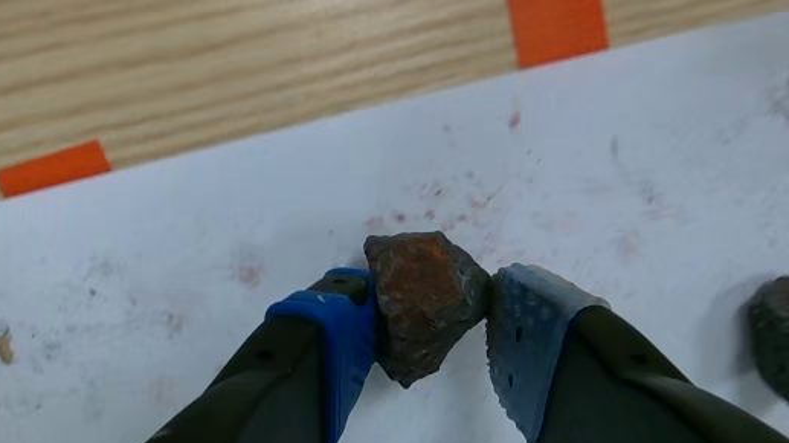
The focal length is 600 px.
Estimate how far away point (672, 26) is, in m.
0.124
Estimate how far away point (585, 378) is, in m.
0.102
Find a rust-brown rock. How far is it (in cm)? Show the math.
Pixel: (414, 300)
Endpoints: (423, 233), (440, 363)
Apparent size = √((440 - 423)² + (363 - 233)²) = 131 px
Actual size ≈ 2.9 cm
Distance from the camera = focal length × actual size / apparent size = 600 × 2.9 / 131 = 13.3 cm
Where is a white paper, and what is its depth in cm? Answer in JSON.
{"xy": [113, 312], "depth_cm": 11.7}
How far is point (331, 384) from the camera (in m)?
0.117
